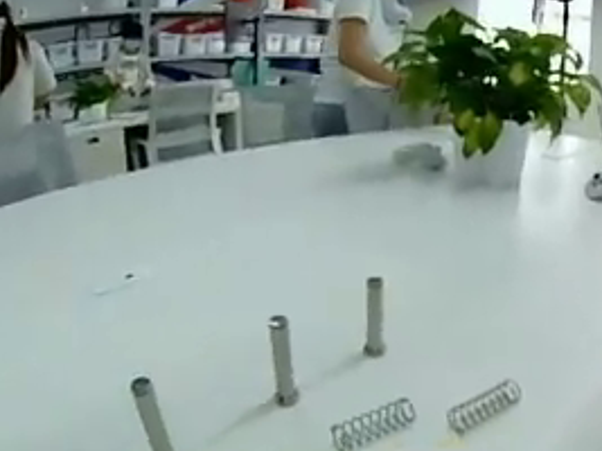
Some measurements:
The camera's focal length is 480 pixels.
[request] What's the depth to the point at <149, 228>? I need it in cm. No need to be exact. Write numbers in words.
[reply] Sixty-five centimetres
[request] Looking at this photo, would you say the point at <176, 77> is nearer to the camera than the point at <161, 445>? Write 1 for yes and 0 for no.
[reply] 0
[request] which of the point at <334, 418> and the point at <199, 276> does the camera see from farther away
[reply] The point at <199, 276>
